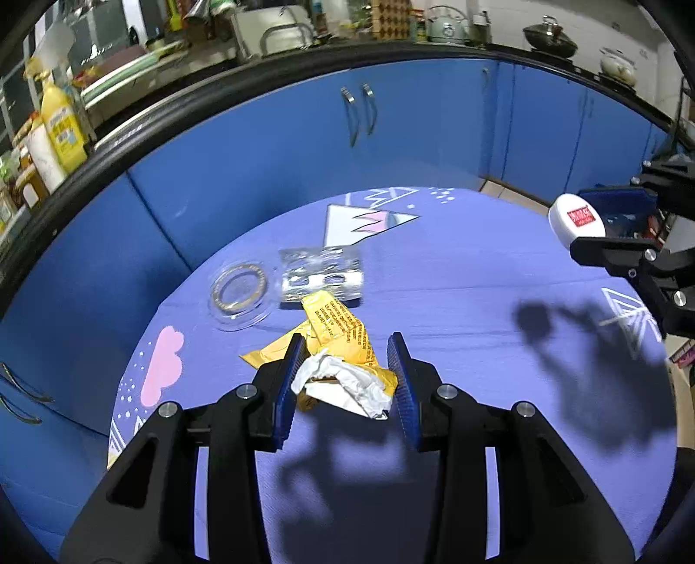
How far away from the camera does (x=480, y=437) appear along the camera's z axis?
5.5 centimetres

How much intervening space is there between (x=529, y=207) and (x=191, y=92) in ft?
4.987

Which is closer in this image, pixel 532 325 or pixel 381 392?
pixel 381 392

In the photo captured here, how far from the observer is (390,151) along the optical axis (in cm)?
54.4

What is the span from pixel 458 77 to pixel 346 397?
0.912 metres

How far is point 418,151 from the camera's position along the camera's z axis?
2.072 feet

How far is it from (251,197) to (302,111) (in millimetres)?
149

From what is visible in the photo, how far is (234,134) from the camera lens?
28.5cm

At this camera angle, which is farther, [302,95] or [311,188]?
[311,188]

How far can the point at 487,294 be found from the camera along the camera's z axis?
210 millimetres

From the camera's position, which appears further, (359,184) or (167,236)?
(359,184)

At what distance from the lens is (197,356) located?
20.7 centimetres

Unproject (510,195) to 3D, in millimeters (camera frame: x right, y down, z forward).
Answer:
(920, -468, 1250)

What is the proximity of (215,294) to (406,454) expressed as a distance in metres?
0.221

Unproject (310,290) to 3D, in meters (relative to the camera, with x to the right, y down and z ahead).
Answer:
(-0.032, 0.010, 0.237)

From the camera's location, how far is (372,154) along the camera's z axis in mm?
505

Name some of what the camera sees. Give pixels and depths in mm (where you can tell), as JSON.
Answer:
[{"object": "gold ring", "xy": [239, 290]}, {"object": "clear blister pack", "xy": [322, 275]}, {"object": "purple tablecloth", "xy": [456, 304], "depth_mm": 209}]

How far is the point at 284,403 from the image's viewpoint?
2.99 inches
